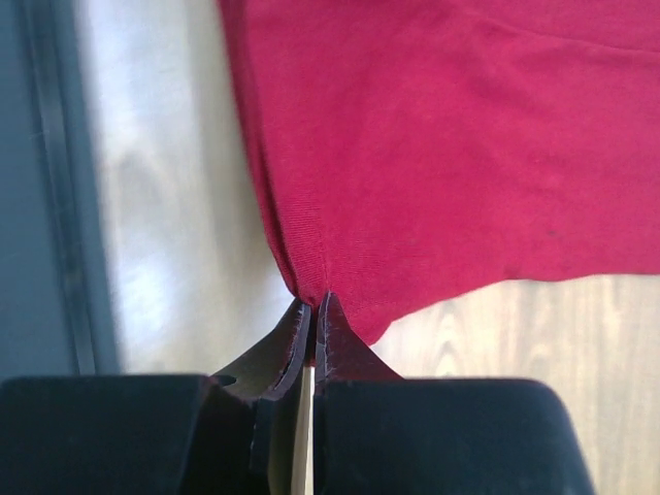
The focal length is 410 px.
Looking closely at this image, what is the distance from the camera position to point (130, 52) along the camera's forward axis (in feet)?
0.608

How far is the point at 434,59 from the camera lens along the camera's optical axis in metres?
0.219

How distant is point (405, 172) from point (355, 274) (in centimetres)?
6.3

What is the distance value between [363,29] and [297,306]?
0.156 m

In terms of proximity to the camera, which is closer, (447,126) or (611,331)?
(447,126)

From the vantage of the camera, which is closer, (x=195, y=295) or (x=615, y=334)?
(x=195, y=295)

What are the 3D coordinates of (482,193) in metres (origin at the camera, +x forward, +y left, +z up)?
(0.239, -0.088, 0.034)

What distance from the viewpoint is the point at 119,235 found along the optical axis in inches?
7.71

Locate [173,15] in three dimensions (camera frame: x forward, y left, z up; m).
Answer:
(0.188, 0.074, 0.109)

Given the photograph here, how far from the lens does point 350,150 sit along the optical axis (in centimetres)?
21.5

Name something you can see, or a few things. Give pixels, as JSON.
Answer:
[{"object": "hem", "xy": [310, 284]}]

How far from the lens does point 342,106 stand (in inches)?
8.29

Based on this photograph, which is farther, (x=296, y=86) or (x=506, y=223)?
(x=506, y=223)

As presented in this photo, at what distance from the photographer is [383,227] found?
22.6 cm

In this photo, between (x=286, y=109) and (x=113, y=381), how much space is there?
0.186 m

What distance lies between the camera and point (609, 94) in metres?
0.248

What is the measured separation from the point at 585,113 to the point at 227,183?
0.218m

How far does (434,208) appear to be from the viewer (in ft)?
0.764
